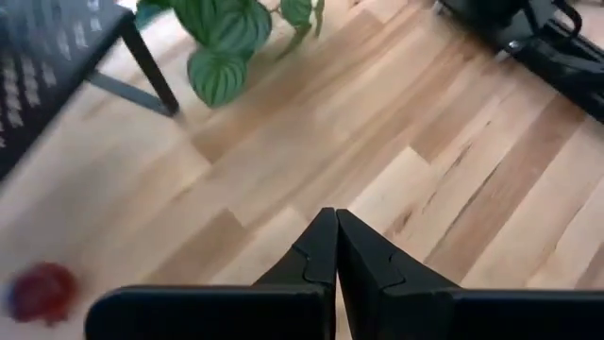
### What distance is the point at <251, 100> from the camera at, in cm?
35.3

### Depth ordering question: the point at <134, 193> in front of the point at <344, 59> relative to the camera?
Yes

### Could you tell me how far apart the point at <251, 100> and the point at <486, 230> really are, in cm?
29.6

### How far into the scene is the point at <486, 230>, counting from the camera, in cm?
32.5

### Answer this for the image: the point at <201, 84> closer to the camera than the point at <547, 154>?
Yes

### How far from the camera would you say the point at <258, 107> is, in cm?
35.1

